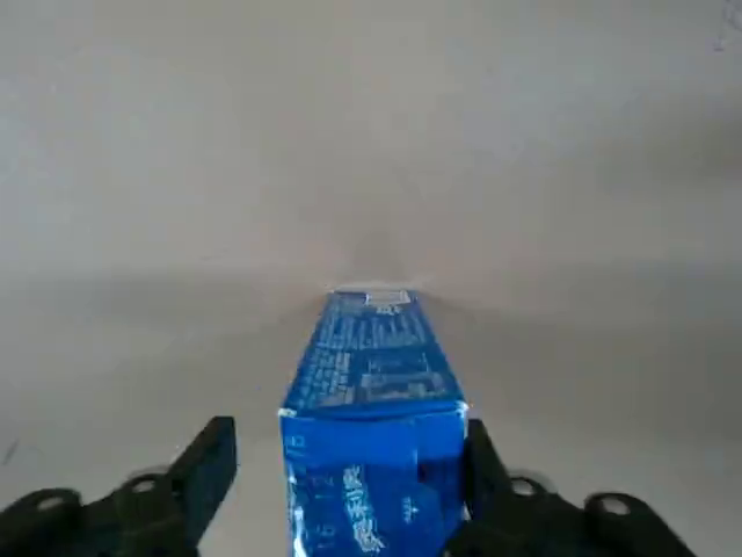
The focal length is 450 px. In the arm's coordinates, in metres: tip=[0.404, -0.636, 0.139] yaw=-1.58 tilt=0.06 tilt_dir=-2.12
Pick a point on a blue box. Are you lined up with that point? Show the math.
Blue box: pixel (372, 414)
Spot straight below the gripper: (349, 430)
Gap right in the image ≈ 0.007 m
Gap up in the image ≈ 0.021 m
Image right, in the arm's axes = (cos(yaw), sin(yaw)) = (cos(-1.58), sin(-1.58)) = (-0.009, -1.000)
Image up, in the arm's axes = (-sin(yaw), cos(yaw)) = (1.000, -0.009)
Move = gap right × image right + gap up × image up = 0.007 × (-0.009, -1.000) + 0.021 × (1.000, -0.009) = (0.021, -0.007) m
New position = tip + move = (0.404, -0.636) + (0.021, -0.007) = (0.425, -0.643) m
Length of the move = √(0.021² + (-0.007)²) = 0.022 m
Lined up (within 0.02 m)? 0.022 ≥ 0.02, so no
